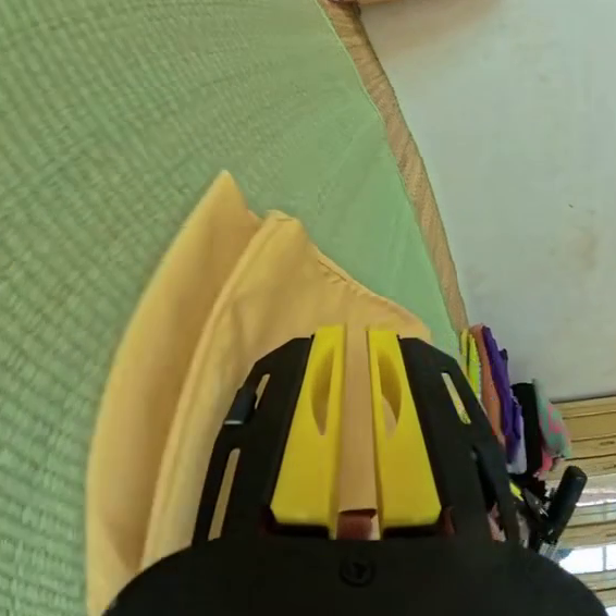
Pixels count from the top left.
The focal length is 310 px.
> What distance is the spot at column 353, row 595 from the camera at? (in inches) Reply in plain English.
The estimated depth of the spot at column 353, row 595 from the camera is 1.5 in.
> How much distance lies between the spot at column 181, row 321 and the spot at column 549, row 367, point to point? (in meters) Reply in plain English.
From the spot at column 181, row 321 to the spot at column 549, row 367 it is 1.847 m.
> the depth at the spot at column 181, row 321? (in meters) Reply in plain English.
The spot at column 181, row 321 appears at a camera distance of 0.152 m.
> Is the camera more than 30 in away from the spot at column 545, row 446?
yes
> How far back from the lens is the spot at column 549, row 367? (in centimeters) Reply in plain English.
The camera sees the spot at column 549, row 367 at a depth of 133.1 cm.
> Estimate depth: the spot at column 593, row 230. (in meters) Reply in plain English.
The range from the camera to the spot at column 593, row 230 is 0.737 m.
